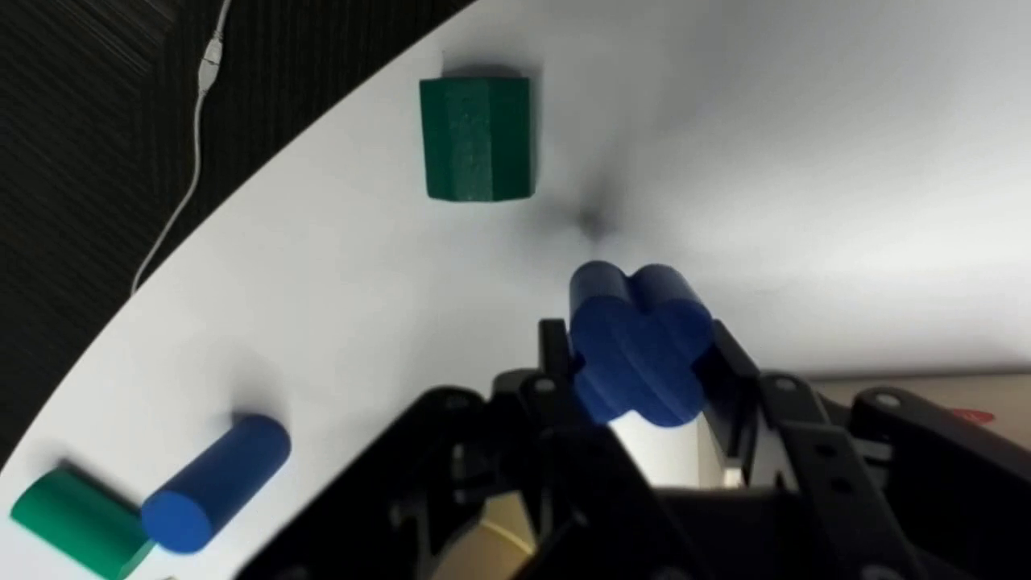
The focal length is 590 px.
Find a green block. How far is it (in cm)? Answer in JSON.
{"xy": [476, 140], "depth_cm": 18.4}
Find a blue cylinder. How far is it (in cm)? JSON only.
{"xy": [217, 482], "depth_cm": 23.9}
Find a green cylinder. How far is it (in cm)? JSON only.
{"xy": [81, 524], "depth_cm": 28.9}
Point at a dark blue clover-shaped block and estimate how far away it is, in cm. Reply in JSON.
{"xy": [637, 358], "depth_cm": 14.8}
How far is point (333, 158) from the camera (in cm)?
23.2
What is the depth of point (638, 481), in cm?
9.0
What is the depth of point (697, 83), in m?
0.21
